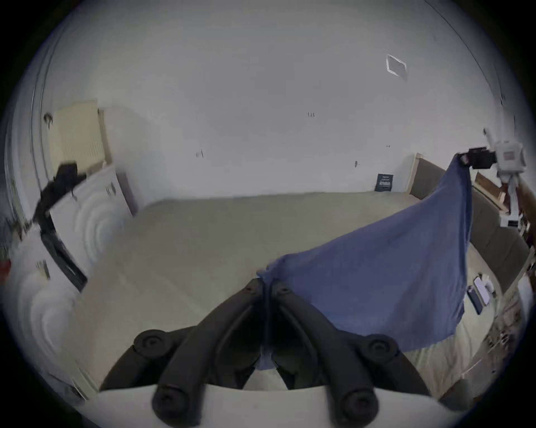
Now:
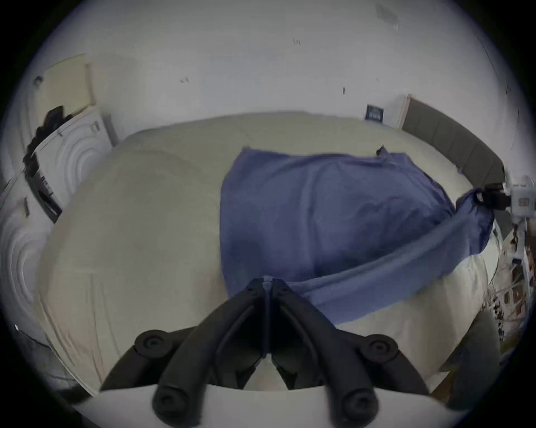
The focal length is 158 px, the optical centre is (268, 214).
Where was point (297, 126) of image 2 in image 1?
[311, 227]
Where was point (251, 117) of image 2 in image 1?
[266, 208]
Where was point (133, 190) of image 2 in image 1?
[167, 308]
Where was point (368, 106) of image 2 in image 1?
[379, 175]
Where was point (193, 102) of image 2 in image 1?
[209, 180]
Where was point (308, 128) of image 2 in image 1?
[322, 229]
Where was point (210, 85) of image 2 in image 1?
[225, 165]
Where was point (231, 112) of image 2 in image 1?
[246, 193]
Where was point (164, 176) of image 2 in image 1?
[195, 301]
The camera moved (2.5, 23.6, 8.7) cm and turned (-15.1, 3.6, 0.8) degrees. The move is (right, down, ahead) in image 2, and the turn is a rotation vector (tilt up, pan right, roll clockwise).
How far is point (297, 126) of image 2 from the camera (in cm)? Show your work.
Match in image 1: (311, 227)
Lens distortion: too large to triangulate
Depth ≈ 57.4 cm
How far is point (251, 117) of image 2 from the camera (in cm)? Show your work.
Match in image 1: (266, 208)
Lens distortion: too large to triangulate
Depth ≈ 68.6 cm
